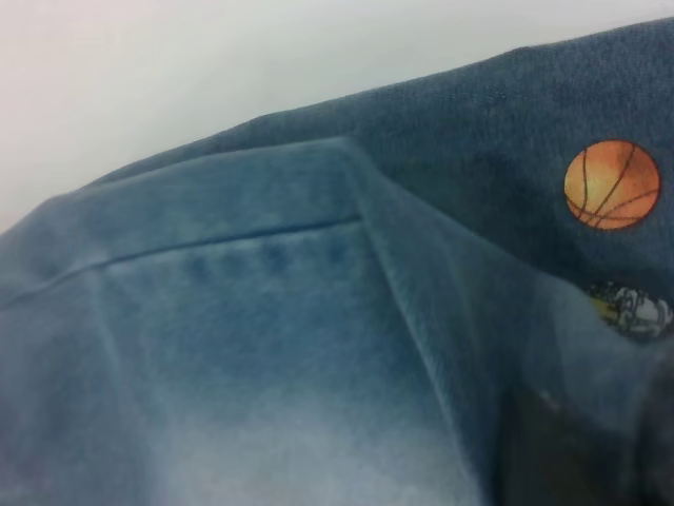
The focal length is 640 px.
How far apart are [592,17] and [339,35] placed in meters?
0.108

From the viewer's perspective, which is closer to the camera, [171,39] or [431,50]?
[431,50]

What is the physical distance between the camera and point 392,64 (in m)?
0.272

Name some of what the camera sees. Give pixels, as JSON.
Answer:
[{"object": "hem", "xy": [232, 206]}]

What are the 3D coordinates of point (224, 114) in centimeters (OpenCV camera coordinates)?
(-5.5, -7.5, 33.2)

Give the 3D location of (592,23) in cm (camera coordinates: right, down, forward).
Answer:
(9.2, -8.3, 22.7)

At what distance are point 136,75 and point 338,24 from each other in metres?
0.145

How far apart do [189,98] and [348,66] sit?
0.345ft

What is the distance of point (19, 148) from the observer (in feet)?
1.465

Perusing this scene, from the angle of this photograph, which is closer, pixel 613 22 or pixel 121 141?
pixel 613 22

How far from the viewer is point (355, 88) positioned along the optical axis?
283mm

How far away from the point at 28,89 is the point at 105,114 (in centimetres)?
9.1

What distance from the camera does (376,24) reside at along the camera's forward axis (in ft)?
0.906

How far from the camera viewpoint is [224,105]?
332 millimetres

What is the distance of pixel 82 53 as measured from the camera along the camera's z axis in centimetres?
40.7

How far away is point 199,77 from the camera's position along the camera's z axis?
13.54 inches

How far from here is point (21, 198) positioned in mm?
441
